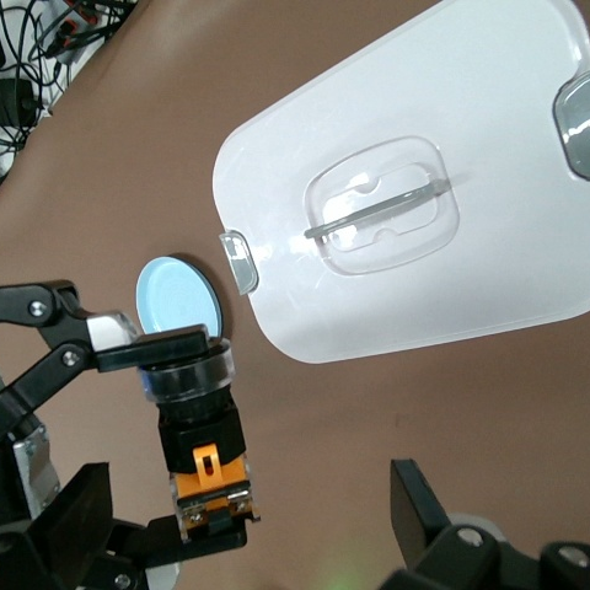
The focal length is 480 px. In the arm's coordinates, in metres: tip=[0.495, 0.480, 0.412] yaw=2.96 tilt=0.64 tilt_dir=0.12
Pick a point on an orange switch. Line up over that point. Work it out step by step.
Orange switch: pixel (199, 430)
Spot straight below the gripper: (460, 291)
Offset right in the picture ≈ -0.027 m
Offset up in the picture ≈ 0.003 m
Picture right, in the arm's axes = (cos(yaw), sin(yaw)) = (cos(2.96), sin(2.96)) = (-0.984, 0.181)
Picture up, in the arm's axes = (-sin(yaw), cos(yaw)) = (-0.181, -0.984)
Move = offset right × picture right + offset up × picture up = -0.027 × (-0.984, 0.181) + 0.003 × (-0.181, -0.984) = (0.026, -0.008) m
Target = tip + move = (0.495, 0.480) + (0.026, -0.008) = (0.521, 0.472) m
Length of the move = √(0.026² + (-0.008)²) = 0.027 m
Lined up before moving (within 0.02 m)? 0.027 ≥ 0.02, so no
